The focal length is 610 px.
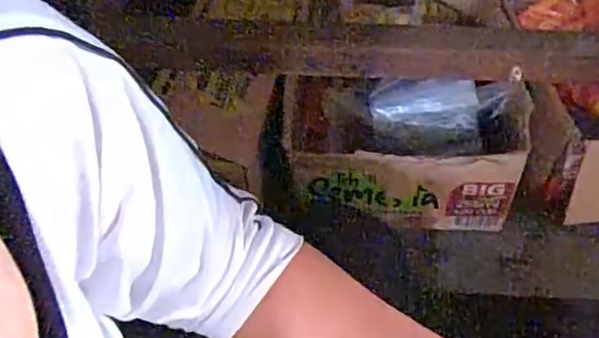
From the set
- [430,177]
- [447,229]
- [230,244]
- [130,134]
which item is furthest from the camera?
[447,229]

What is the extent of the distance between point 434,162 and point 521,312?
0.744ft

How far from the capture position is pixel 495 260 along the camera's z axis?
2.314 feet

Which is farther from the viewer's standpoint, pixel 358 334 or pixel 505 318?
pixel 505 318

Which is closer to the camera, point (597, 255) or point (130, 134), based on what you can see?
point (130, 134)

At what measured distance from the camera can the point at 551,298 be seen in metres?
0.70

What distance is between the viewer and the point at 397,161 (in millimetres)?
619

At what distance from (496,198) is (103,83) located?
1.647 feet

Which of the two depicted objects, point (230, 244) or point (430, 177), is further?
point (430, 177)

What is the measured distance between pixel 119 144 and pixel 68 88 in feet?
0.12

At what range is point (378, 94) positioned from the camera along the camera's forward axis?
0.70 m

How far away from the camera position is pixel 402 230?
69.2 cm

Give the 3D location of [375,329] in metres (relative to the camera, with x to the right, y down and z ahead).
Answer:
(0.053, 0.112, 0.425)

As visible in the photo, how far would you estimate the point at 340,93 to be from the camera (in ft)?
2.34

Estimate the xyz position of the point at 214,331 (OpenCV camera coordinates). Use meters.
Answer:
(-0.063, 0.119, 0.450)

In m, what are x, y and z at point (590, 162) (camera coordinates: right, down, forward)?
(0.309, -0.007, 0.649)

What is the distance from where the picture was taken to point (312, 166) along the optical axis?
25.06 inches

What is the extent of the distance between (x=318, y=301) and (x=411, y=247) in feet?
0.94

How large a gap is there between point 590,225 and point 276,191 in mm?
366

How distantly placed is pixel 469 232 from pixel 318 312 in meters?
0.32

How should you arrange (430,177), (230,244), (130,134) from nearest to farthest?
(130,134), (230,244), (430,177)

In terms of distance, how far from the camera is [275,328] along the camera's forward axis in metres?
0.44

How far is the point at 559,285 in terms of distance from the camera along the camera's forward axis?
703 mm
